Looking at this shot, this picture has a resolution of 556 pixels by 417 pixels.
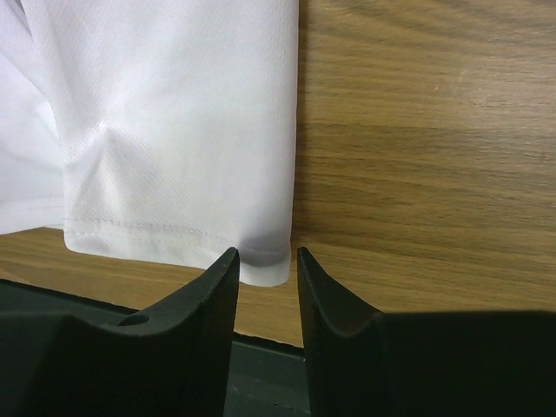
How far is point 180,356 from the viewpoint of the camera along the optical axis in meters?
0.060

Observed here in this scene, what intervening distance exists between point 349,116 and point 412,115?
2.1cm

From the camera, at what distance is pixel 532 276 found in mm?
137

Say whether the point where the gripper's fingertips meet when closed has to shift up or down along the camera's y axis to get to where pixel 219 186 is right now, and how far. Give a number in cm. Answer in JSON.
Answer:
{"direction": "up", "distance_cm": 3.0}

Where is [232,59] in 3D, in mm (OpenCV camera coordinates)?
(-17, -52, 118)

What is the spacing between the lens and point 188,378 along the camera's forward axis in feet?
0.215

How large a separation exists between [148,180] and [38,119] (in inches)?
2.54

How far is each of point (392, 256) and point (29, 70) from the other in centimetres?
17.5

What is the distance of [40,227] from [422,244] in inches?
8.35

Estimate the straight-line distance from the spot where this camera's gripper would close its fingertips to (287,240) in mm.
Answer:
11

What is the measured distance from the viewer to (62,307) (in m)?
0.268

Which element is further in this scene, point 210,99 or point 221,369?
point 210,99

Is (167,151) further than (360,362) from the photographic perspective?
Yes

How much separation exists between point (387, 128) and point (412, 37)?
0.096 ft

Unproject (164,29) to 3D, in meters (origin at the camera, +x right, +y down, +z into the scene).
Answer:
(-0.041, -0.064, 0.120)

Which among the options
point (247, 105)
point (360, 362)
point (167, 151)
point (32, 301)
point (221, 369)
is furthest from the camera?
point (32, 301)

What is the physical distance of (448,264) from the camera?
14.5 centimetres

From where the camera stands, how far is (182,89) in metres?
0.129

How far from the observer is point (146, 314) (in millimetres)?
80

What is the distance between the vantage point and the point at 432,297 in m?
0.158

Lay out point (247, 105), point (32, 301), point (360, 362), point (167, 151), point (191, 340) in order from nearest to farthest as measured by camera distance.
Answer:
1. point (360, 362)
2. point (191, 340)
3. point (247, 105)
4. point (167, 151)
5. point (32, 301)

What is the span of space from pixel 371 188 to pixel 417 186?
17 mm

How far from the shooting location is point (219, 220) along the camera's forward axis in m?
0.152

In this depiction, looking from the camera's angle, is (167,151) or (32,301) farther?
(32,301)

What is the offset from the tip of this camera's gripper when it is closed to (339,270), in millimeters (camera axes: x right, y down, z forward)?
(34, 9, 16)

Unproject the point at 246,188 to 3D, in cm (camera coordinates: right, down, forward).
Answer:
(-1.4, -0.9, 14.0)

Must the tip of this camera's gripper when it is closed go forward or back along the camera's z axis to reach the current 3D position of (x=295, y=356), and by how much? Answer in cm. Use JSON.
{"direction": "forward", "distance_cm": 6.6}
